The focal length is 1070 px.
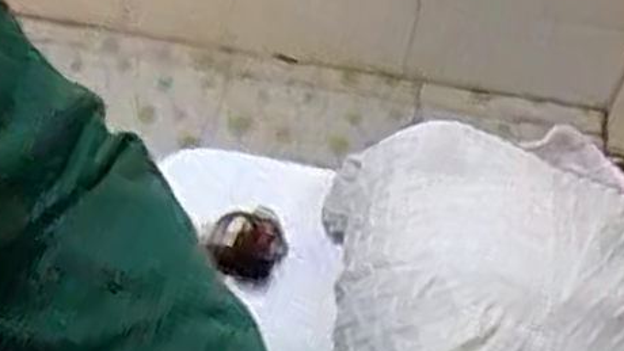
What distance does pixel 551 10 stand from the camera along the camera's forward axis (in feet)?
4.710

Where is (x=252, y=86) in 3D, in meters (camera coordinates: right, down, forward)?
(-0.097, -0.146, 1.747)

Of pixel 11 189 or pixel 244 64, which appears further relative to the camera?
pixel 244 64

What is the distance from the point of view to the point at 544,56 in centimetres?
150.1

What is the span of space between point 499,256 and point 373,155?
3.66 inches

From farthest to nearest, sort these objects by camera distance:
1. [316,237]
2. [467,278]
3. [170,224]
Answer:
1. [316,237]
2. [467,278]
3. [170,224]

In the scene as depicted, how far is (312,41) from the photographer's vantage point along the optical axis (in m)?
1.656

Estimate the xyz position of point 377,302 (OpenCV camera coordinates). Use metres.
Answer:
(0.028, 0.055, 0.459)

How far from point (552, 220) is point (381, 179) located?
8.1 centimetres

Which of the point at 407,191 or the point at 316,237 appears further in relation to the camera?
the point at 316,237

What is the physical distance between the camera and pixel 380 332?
45.5 cm

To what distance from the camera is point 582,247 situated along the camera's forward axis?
0.468 meters

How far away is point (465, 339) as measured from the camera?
1.436 feet

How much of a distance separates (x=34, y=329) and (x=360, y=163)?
0.758 feet

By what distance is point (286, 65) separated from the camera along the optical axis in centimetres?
170.6

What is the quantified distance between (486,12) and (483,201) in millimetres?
1045

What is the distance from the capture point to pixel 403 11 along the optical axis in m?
1.546

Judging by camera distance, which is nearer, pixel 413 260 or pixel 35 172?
pixel 35 172

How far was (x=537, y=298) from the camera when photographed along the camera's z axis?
1.477ft

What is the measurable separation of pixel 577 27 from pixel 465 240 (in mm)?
1048

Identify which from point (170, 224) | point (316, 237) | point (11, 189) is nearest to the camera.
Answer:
point (11, 189)

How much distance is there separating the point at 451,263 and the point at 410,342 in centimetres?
3.8

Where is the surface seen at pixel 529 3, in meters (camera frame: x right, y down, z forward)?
(0.289, -0.229, 1.440)
